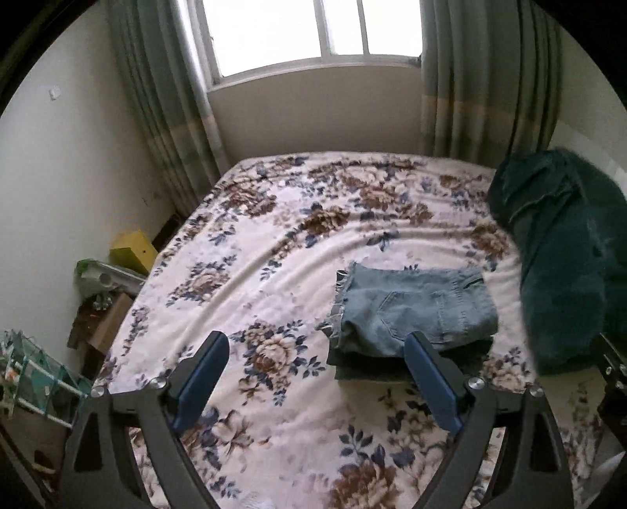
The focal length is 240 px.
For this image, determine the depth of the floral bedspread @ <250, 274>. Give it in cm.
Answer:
~76.1 cm
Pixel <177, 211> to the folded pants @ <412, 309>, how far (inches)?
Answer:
~93.1 in
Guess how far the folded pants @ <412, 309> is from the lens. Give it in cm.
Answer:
~44.0 cm
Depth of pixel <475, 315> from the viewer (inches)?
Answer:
~15.2 in
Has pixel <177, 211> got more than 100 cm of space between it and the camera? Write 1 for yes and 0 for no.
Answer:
1
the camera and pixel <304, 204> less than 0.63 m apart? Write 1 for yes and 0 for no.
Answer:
0
